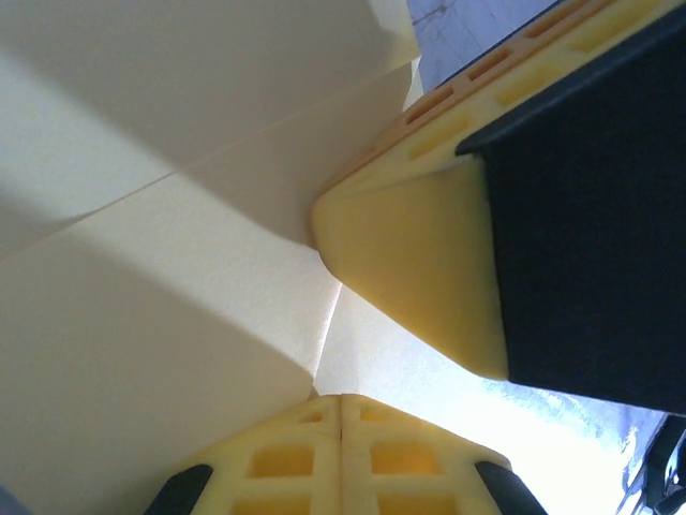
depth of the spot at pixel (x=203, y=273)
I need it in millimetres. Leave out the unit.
70
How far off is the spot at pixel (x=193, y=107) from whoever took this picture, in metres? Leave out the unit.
0.065
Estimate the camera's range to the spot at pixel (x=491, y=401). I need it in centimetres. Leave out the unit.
13.8
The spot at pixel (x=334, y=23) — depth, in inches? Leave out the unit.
3.0
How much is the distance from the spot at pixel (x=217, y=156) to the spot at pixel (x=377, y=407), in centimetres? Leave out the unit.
5.6
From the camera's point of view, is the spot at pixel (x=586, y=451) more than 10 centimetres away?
yes
